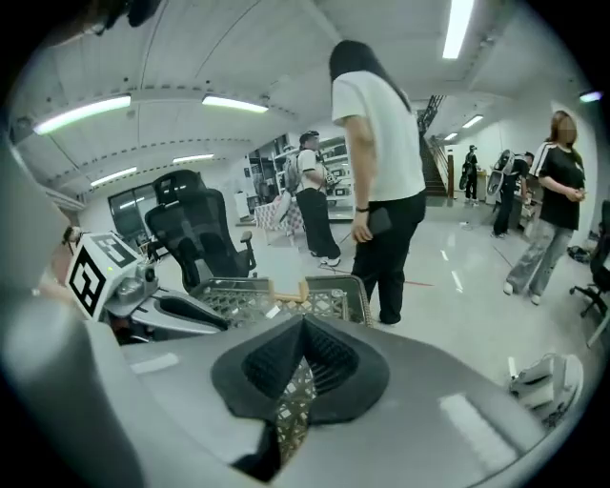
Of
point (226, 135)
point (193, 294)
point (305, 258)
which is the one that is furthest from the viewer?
point (226, 135)

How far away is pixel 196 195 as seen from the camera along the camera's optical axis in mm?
631

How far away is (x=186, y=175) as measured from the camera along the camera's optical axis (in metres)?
0.59

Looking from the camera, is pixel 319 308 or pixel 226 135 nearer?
pixel 319 308

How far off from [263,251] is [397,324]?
226.8cm

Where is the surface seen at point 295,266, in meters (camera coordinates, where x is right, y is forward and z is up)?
(-0.116, 1.844, -0.272)

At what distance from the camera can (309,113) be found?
2.87 meters

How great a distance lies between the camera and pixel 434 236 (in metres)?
1.80

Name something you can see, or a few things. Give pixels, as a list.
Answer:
- table [270,217]

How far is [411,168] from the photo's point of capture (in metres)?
0.41

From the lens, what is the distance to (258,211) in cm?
246.1

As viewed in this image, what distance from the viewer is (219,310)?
0.38 meters

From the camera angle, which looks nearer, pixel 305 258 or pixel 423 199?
pixel 423 199

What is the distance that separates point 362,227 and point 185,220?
2.903 ft

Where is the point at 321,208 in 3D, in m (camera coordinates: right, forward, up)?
(0.173, 1.454, 0.384)

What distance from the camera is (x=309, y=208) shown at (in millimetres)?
1461

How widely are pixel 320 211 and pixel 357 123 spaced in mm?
1106

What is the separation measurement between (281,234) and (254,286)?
2773 millimetres
